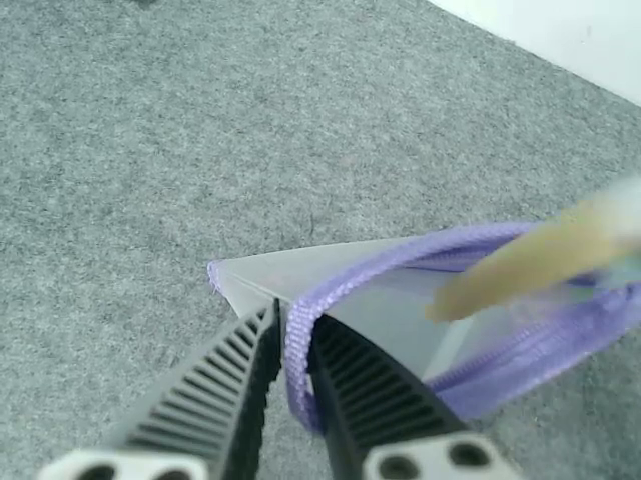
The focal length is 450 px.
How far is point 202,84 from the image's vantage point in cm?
35.3

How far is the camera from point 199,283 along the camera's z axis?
297 mm

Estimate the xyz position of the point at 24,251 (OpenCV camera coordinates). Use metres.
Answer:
(-0.185, 0.007, 0.284)

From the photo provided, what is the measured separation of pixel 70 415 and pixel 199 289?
0.10 meters

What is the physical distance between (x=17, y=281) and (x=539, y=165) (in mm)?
396

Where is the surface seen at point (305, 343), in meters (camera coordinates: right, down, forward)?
(-0.003, 0.025, 0.112)

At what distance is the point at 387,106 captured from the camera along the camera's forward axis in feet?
1.24

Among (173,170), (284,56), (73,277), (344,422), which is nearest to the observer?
(344,422)

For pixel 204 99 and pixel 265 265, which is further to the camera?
pixel 204 99

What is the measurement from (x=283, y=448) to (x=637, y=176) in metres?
0.37

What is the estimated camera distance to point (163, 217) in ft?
1.01

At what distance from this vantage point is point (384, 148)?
361 millimetres

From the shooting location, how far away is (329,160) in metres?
0.35

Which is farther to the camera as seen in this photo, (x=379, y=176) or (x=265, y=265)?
(x=379, y=176)

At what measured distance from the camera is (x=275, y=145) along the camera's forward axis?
34.5 cm

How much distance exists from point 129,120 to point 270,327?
0.882ft

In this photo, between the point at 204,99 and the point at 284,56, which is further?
the point at 284,56

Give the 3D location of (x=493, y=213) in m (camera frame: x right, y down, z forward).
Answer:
(0.137, -0.022, 0.357)

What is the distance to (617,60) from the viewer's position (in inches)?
16.01

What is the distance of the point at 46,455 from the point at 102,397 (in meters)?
0.04

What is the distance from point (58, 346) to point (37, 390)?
0.03 metres

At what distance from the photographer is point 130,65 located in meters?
0.35

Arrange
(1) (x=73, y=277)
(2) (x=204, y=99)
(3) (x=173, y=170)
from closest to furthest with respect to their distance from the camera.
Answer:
(1) (x=73, y=277) < (3) (x=173, y=170) < (2) (x=204, y=99)
